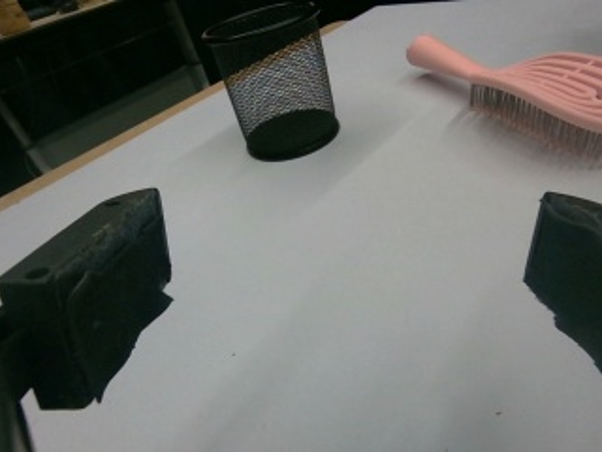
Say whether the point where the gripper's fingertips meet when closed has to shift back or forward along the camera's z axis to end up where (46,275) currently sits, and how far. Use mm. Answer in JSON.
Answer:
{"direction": "back", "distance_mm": 44}

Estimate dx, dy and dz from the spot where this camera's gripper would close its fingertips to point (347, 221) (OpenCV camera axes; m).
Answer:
(0.014, -0.005, 0.143)

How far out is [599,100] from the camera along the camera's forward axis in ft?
0.761

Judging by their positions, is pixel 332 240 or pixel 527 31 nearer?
pixel 332 240

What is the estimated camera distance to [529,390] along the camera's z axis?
146 mm

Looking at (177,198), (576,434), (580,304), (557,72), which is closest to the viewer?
(580,304)

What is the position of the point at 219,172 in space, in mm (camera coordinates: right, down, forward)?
(-69, -46, 352)

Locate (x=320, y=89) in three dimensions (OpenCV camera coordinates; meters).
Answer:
(0.016, -0.108, 0.323)

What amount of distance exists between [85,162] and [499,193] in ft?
1.485

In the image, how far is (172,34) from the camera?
1783mm

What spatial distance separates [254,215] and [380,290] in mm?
116

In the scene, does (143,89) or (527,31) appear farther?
(143,89)

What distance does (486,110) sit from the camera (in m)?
0.312

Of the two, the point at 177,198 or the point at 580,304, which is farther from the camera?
the point at 177,198

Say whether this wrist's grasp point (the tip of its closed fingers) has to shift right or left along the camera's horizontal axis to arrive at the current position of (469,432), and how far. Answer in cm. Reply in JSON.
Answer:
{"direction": "right", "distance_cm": 4.5}

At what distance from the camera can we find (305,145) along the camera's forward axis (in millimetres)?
333

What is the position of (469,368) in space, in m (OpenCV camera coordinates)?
(0.067, 0.057, 0.159)

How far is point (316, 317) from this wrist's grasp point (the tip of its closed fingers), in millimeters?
99

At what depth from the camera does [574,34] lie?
40.3 centimetres

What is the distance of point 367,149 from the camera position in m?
0.319

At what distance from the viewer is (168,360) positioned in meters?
0.202

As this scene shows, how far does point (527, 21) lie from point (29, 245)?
55.9 centimetres

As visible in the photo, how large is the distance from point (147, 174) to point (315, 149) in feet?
0.536

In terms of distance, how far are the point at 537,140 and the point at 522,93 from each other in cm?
3.9

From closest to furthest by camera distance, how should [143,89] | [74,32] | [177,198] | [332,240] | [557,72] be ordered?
[332,240], [557,72], [177,198], [74,32], [143,89]

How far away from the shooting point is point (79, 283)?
70 mm

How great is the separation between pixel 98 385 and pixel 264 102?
26.8 cm
